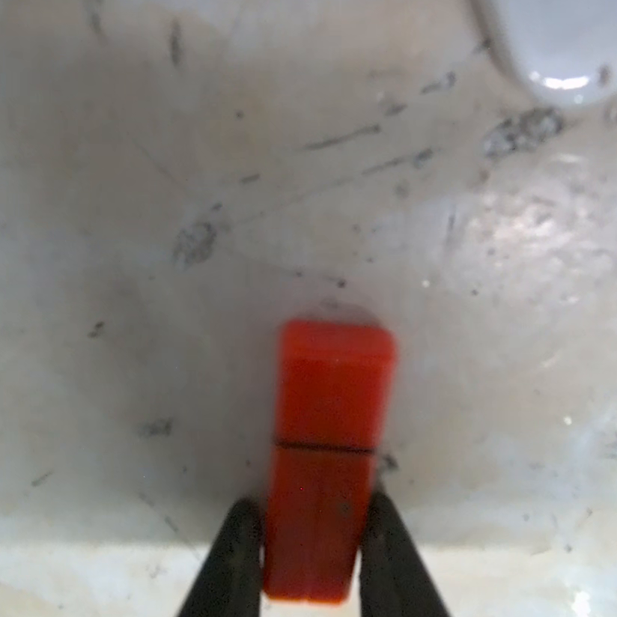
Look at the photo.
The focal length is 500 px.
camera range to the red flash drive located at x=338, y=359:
68 mm
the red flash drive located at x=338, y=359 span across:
15 mm
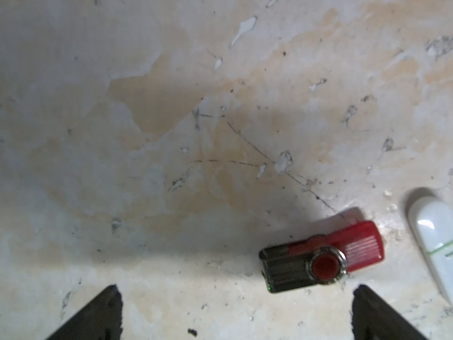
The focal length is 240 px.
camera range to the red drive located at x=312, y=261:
106 mm
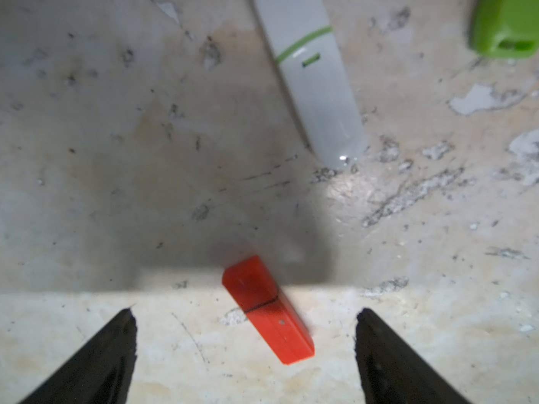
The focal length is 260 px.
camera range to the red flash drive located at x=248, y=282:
103 mm
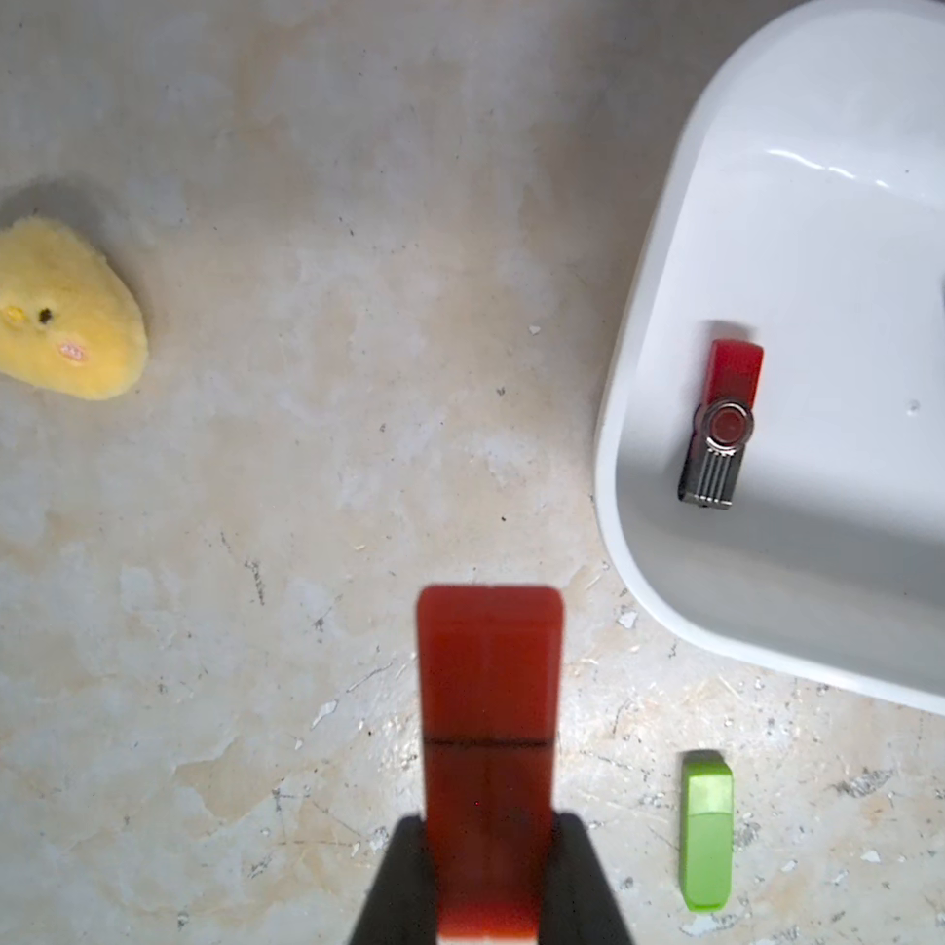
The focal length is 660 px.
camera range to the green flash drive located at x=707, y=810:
256 mm
